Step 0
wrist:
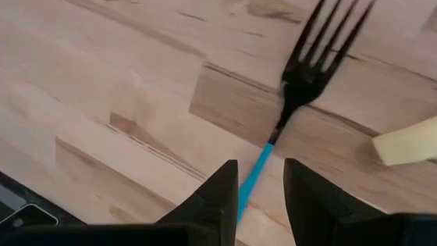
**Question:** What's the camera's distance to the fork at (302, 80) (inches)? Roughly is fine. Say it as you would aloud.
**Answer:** six inches

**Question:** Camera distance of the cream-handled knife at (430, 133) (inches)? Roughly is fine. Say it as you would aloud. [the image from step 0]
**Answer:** five inches

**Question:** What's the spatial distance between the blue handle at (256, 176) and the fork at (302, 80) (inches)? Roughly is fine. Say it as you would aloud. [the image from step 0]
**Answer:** three inches

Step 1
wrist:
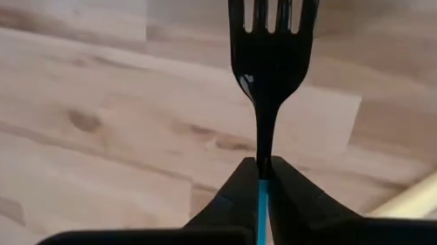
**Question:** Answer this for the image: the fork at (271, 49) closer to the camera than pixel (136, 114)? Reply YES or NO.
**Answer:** YES

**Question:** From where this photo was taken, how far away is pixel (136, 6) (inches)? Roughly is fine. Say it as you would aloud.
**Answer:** eight inches

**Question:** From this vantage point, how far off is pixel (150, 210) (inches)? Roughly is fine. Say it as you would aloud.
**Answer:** ten inches

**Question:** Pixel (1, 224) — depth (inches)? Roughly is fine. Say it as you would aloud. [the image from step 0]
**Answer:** ten inches

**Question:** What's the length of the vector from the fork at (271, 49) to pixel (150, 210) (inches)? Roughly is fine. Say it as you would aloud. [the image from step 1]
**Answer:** eight inches

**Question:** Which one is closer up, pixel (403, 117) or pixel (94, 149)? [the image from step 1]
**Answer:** pixel (403, 117)

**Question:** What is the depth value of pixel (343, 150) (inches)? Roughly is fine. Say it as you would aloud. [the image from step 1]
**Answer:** seven inches

